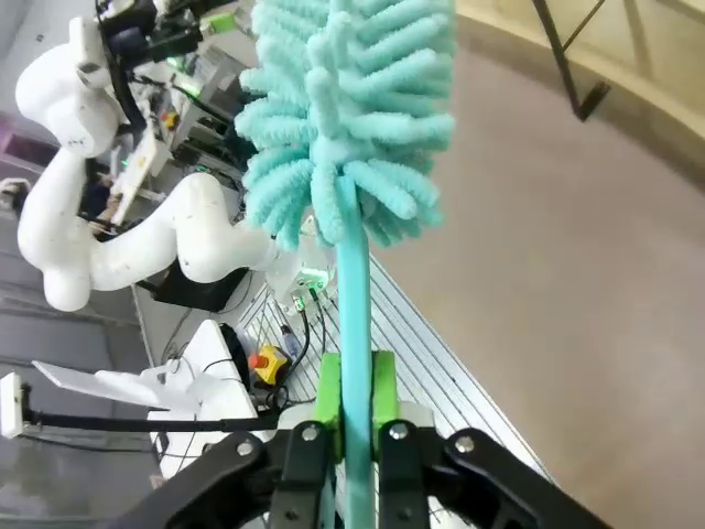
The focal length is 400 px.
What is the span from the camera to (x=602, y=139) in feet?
1.696

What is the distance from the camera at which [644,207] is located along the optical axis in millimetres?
461

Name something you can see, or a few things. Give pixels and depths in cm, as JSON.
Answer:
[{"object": "duster", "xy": [348, 121], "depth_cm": 11.0}]

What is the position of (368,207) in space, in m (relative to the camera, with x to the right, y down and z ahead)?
(0.005, -0.020, 0.120)

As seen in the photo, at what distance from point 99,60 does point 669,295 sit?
2.615 ft

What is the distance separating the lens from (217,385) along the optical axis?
1.004m

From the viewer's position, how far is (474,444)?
91mm

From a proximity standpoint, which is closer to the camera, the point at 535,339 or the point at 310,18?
the point at 310,18

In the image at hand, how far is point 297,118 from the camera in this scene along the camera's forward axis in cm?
11.8

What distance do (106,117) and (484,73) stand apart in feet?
2.179

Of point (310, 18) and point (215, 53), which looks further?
point (215, 53)

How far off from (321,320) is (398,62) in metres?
0.883

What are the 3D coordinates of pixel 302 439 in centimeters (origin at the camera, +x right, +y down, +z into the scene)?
(-1.3, 4.3, 9.6)

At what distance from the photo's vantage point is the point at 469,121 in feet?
2.233

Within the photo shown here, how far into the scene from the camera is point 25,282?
2.761 m

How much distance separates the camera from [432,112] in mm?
119

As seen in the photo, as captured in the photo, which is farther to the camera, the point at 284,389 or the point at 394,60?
the point at 284,389

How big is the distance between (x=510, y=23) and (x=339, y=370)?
581mm
